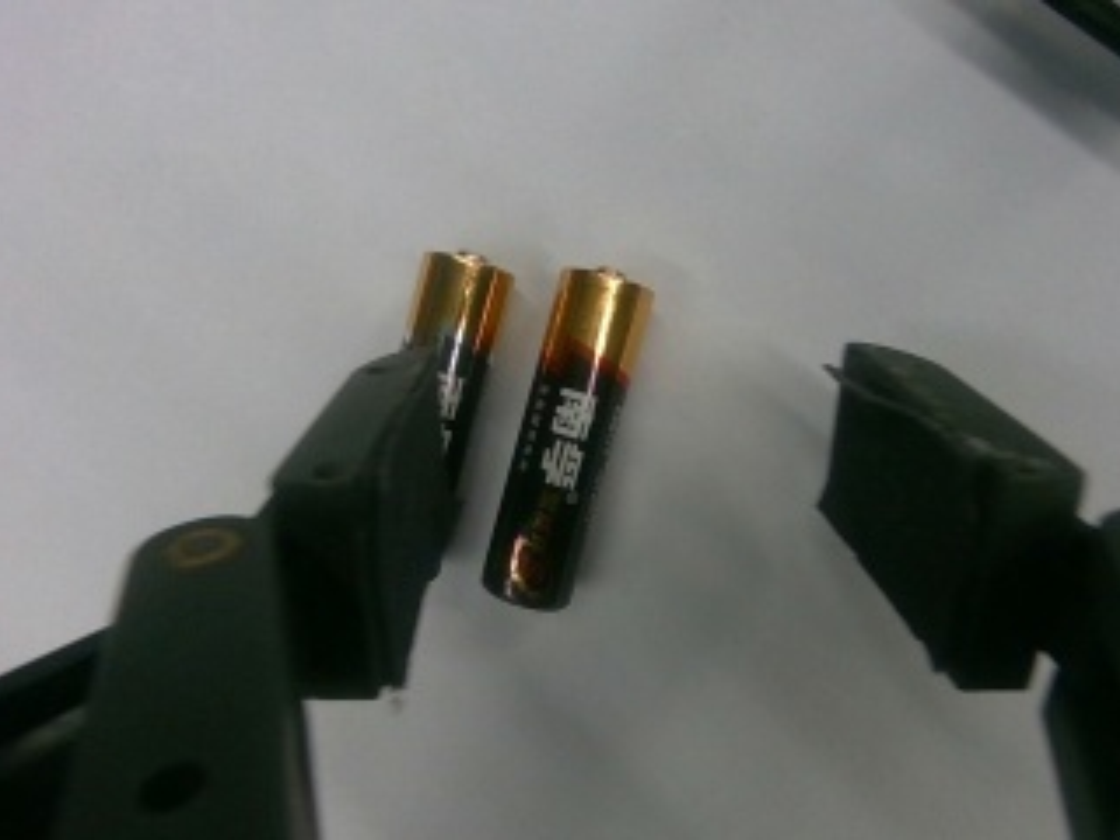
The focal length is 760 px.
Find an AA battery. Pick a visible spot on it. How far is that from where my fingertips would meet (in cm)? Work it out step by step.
Where the fingertips would meet: at (643, 464), depth ≈ 11.2 cm
AA battery: at (603, 306), depth ≈ 10.9 cm
Forward = object depth − fingertip depth = 10.9 − 11.2 = -0.3 cm
Right of the fingertips ≈ -0.6 cm
Down from the fingertips ≈ -2.3 cm
Distance = √(forward² + right² + down²) = √((-0.3)² + (-0.6)² + (-2.3)²) = 2.4 cm
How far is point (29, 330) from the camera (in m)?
0.135
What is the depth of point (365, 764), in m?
0.129
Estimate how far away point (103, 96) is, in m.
0.131
